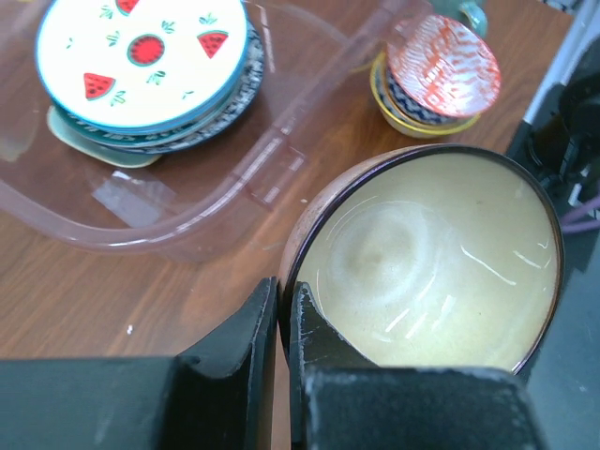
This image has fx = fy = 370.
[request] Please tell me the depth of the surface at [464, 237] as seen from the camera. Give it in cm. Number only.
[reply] 18.5
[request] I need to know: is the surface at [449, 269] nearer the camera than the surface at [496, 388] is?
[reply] no
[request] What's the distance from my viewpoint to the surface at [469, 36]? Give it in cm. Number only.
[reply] 36.6
